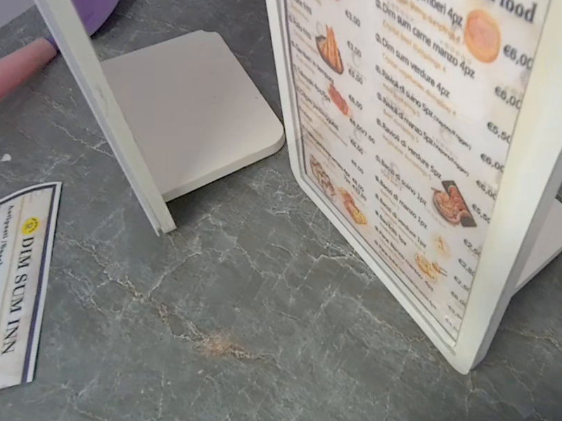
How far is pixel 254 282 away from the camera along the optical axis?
30.7 cm

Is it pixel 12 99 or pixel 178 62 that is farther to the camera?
pixel 12 99

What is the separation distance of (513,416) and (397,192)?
0.398 ft

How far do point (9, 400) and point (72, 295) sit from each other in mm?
62

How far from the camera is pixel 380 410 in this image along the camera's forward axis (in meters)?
0.243

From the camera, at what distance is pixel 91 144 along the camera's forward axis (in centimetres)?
41.9

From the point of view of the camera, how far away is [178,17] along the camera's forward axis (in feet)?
1.520

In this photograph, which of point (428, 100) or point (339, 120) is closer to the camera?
point (428, 100)

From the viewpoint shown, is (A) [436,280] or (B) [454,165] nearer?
(B) [454,165]

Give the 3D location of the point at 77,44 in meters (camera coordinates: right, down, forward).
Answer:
(-0.080, -0.064, 0.224)

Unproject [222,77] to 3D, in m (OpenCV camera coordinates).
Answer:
(-0.041, -0.099, 0.401)

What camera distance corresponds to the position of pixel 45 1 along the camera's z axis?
0.683 feet

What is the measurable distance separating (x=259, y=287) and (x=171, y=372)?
0.065 m

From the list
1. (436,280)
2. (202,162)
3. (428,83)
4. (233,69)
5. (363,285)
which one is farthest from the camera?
(233,69)

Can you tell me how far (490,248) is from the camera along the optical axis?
0.163 m

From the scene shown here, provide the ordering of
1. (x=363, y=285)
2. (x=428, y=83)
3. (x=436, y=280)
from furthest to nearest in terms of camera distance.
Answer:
(x=363, y=285) > (x=436, y=280) > (x=428, y=83)

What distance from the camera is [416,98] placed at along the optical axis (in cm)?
16.4

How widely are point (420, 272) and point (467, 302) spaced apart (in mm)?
31

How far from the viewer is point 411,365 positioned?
0.247 m

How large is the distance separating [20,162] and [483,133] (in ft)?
1.294

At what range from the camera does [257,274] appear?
30.8cm

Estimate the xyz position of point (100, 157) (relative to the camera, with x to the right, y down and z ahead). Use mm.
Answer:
(-129, -39, 408)

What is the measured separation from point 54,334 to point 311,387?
0.572 ft
